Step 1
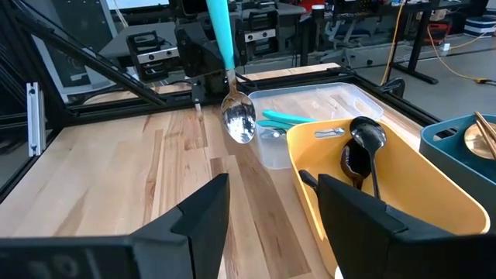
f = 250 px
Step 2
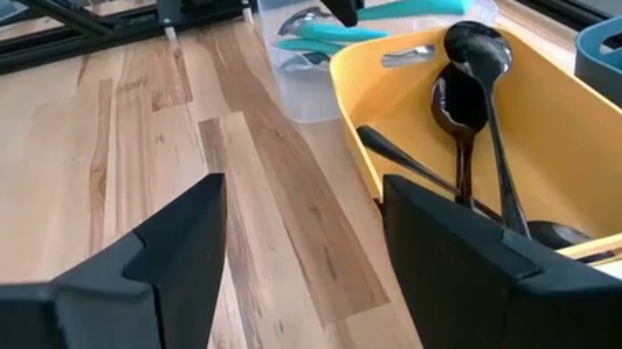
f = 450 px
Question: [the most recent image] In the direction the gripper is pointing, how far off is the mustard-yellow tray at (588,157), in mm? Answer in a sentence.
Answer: Projected onto the approach axis, the distance from the fingertips to the mustard-yellow tray at (588,157) comes to 146 mm.

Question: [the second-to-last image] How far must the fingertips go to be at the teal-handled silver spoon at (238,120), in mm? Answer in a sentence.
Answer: Distance from the claw tips to the teal-handled silver spoon at (238,120) is estimated at 161 mm.

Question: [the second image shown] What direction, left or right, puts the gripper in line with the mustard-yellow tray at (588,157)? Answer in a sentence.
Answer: The lateral correction needed for the mustard-yellow tray at (588,157) is to the right.

